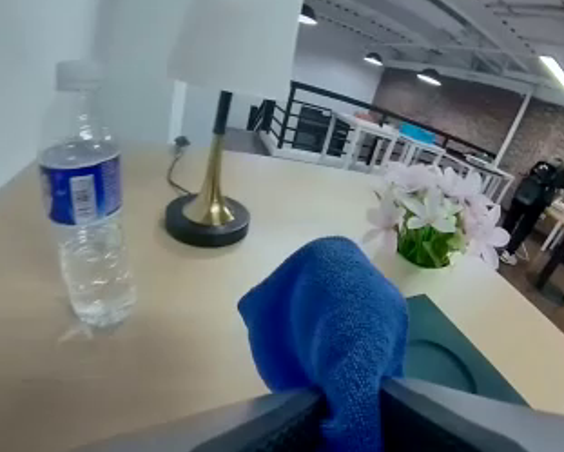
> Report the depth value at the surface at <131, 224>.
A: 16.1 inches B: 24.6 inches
A
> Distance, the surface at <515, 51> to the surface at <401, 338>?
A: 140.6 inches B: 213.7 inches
B
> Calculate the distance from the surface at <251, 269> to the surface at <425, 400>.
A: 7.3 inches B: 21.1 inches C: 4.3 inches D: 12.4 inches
D
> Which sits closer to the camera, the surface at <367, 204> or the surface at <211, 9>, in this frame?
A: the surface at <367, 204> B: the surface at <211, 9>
B
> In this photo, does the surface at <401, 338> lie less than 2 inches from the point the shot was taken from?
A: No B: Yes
A
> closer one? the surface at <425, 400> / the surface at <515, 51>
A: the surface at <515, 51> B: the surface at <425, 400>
B
